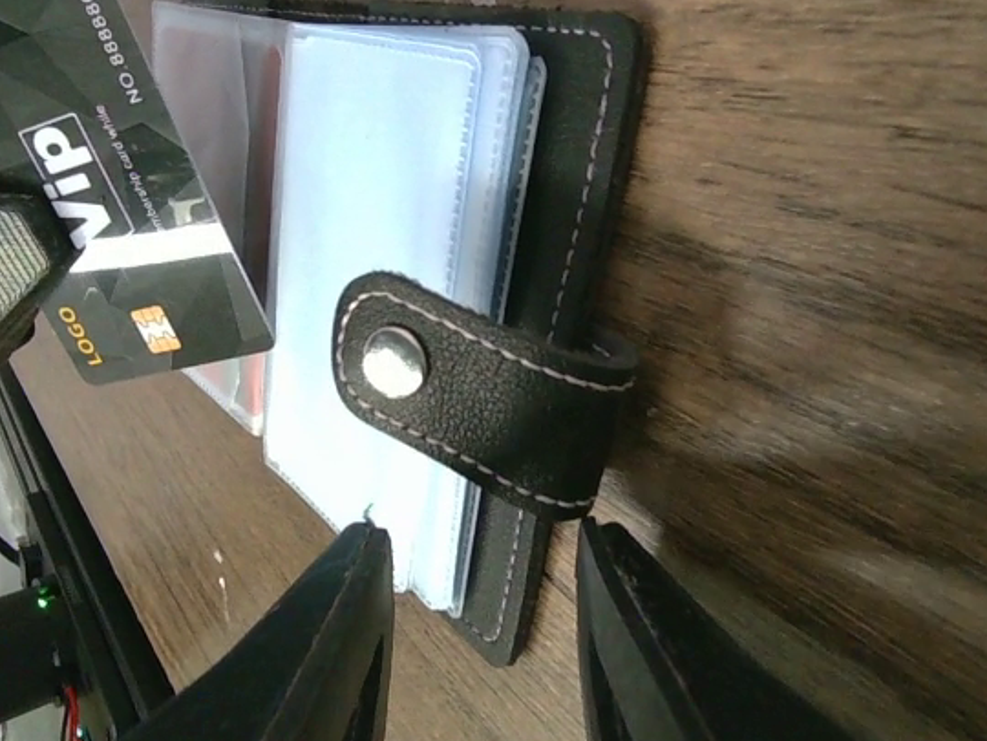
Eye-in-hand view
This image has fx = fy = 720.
1. Seen in the photo, is the black card holder near (591, 50) positioned left or right of the small metal stud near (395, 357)?
right
2. Tell me: right or left, which direction moves the gripper away from the dark grey card marked VIP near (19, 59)?
right
3. In the image, which vertical direction moves the gripper toward the small metal stud?
up
4. With the dark grey card marked VIP as the destination, does the small metal stud travel closer to the camera or farther from the camera?
farther
5. To reach the black card holder near (591, 50), which vertical direction in the picture must the small metal stud travel?
up
6. Which direction in the image, down or up, should the small metal stud be moved toward the dark grey card marked VIP?
up
